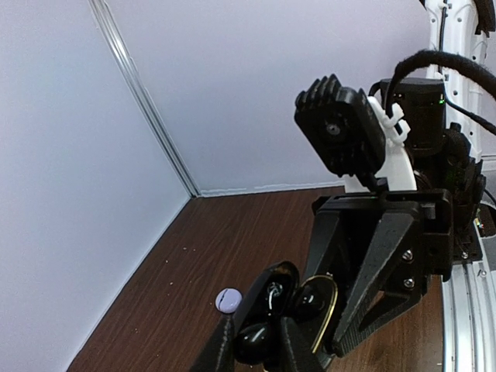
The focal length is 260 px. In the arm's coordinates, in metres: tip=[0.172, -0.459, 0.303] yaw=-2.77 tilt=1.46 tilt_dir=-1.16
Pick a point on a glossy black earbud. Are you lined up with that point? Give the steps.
Glossy black earbud: at (256, 335)
Spot straight below the gripper: (257, 329)
Error right in the picture ≈ 0.002 m
Error up in the picture ≈ -0.006 m
Picture right, in the arm's axes = (cos(yaw), sin(yaw)) = (cos(-2.77), sin(-2.77)) = (-0.932, -0.363)
Picture up, in the arm's axes = (-sin(yaw), cos(yaw)) = (0.363, -0.932)
Move = error right × picture right + error up × picture up = 0.002 × (-0.932, -0.363) + (-0.006) × (0.363, -0.932) = (-0.004, 0.005) m
New position = tip + move = (0.172, -0.459) + (-0.004, 0.005) = (0.168, -0.454) m
Length of the move = √((-0.004)² + 0.005²) = 0.006 m
Lined up (within 0.02 m)? 0.006 < 0.02, so yes
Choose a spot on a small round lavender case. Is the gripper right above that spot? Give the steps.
Small round lavender case: at (229, 299)
Spot straight below the gripper: (257, 329)
Error right in the picture ≈ -0.152 m
Error up in the picture ≈ 0.230 m
Picture right, in the arm's axes = (cos(yaw), sin(yaw)) = (cos(-2.77), sin(-2.77)) = (-0.932, -0.363)
Picture up, in the arm's axes = (-sin(yaw), cos(yaw)) = (0.363, -0.932)
Move = error right × picture right + error up × picture up = -0.152 × (-0.932, -0.363) + 0.230 × (0.363, -0.932) = (0.225, -0.159) m
New position = tip + move = (0.172, -0.459) + (0.225, -0.159) = (0.397, -0.618) m
Length of the move = √(0.225² + (-0.159)²) = 0.276 m
Lined up (within 0.02 m)? 0.276 ≥ 0.02, so no
